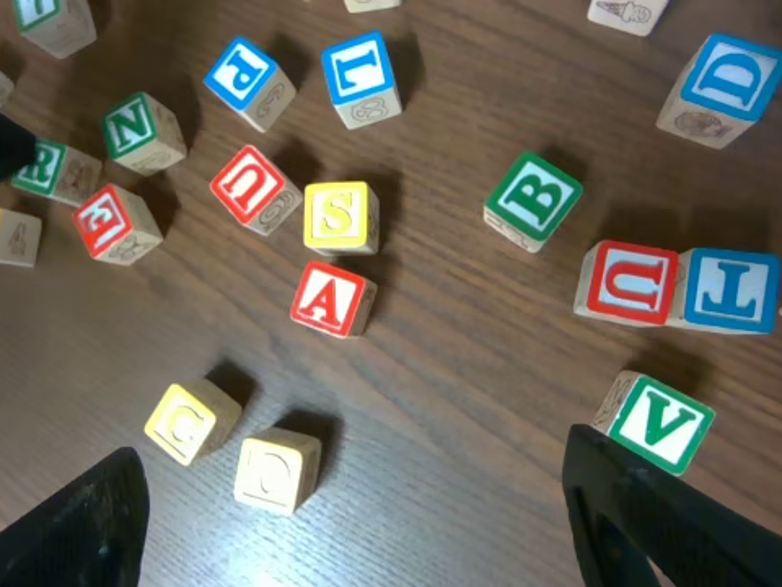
(1) A tool is carried from the green-lettered block at (535, 196) straight over to the yellow block at (277, 465). Does it head right or left in the picture?
Solution: Left
(2) Which would be the incorrect pick if the instruction was 'take the one on the left in this view', the yellow block at (277, 465) or the green-lettered block at (535, 196)?
Solution: The green-lettered block
